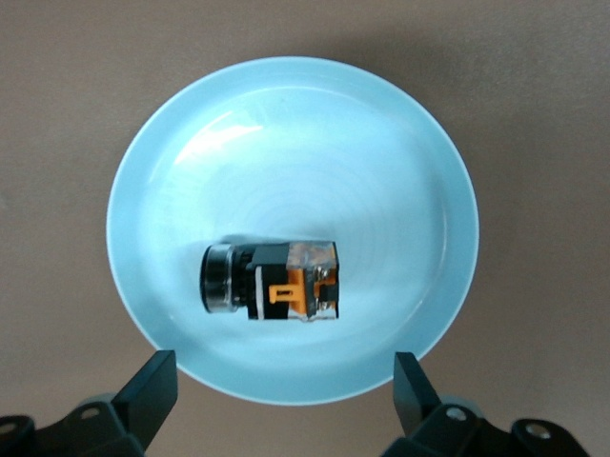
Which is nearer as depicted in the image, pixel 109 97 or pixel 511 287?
pixel 109 97

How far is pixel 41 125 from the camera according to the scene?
0.183 meters

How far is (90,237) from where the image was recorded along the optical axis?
0.663 feet

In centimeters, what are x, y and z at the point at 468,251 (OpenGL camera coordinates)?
(8.2, -1.0, -18.7)

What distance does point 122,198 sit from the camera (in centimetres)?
17.9

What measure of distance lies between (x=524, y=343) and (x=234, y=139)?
0.685 feet

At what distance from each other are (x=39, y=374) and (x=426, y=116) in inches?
10.70

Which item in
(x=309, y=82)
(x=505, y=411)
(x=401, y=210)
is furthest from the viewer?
(x=505, y=411)

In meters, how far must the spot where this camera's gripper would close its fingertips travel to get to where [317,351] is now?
0.058

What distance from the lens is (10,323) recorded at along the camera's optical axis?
0.717ft

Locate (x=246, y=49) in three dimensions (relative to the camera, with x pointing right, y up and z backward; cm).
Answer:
(-2.9, 8.7, -17.3)

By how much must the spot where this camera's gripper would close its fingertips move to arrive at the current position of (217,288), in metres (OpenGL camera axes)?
(-0.032, 0.036, -0.010)

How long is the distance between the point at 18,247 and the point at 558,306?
0.312m

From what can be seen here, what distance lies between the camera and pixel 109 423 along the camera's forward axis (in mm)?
101

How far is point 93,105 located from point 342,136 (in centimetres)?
12.3

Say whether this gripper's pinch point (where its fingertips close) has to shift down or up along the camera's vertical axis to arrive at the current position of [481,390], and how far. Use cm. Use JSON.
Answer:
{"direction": "down", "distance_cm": 4.0}

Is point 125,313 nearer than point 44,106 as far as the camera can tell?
No

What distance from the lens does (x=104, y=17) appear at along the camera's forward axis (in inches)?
6.63

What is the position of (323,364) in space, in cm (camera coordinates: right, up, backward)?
(0.9, -7.9, -22.0)

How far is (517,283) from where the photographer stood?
0.213 meters

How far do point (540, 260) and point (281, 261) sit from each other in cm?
14.9

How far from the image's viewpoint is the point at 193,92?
0.541ft

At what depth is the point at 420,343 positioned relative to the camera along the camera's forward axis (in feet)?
0.673

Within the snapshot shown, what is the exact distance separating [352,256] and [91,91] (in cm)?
15.5

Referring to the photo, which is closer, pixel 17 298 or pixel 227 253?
pixel 227 253

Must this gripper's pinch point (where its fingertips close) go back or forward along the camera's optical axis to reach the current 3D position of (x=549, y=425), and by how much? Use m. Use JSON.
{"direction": "back", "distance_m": 0.068}

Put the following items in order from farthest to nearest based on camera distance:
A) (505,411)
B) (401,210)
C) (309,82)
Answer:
(505,411) → (401,210) → (309,82)
